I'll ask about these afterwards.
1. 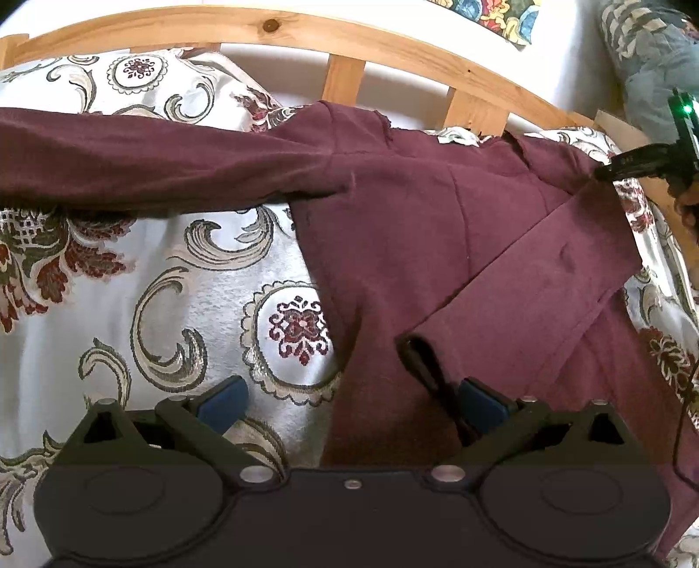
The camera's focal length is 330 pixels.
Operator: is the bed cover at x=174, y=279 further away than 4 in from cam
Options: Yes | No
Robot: Yes
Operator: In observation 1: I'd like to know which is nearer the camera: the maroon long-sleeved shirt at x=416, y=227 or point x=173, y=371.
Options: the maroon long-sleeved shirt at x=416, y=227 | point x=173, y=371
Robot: point x=173, y=371
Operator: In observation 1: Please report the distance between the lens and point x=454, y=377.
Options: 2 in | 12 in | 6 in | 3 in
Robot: 6 in
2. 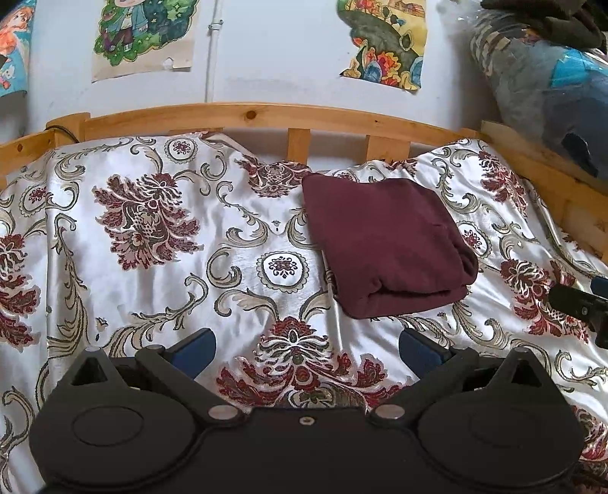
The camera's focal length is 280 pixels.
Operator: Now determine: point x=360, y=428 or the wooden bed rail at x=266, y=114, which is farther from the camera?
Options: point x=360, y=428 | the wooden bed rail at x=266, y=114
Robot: the wooden bed rail at x=266, y=114
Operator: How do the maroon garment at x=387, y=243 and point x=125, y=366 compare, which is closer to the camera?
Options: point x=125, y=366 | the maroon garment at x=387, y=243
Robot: point x=125, y=366
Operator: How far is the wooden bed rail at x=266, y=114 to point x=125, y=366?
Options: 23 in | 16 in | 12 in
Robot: 23 in
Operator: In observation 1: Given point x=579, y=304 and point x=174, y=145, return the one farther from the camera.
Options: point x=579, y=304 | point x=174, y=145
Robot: point x=579, y=304
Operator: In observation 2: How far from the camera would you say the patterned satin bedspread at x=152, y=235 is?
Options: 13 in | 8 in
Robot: 13 in
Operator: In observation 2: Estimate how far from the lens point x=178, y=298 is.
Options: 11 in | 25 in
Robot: 11 in
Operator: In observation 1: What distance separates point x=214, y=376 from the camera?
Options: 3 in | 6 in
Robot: 6 in
